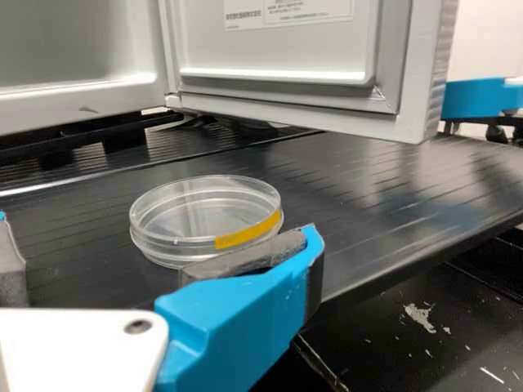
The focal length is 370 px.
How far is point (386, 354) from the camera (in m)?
0.317
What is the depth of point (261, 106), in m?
0.362
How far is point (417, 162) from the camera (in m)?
0.343
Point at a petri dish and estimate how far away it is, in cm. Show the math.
Location: (193, 220)
Edges: (131, 238), (278, 193)
Span in pixels = √((278 − 131)² + (238 − 193)²) = 154 px
True span ≈ 9.6 cm
Distance from the camera = focal length × true span ÷ span in pixels = 370 × 9.6 ÷ 154 = 23.1 cm
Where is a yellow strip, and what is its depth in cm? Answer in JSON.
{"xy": [231, 240], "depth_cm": 19.3}
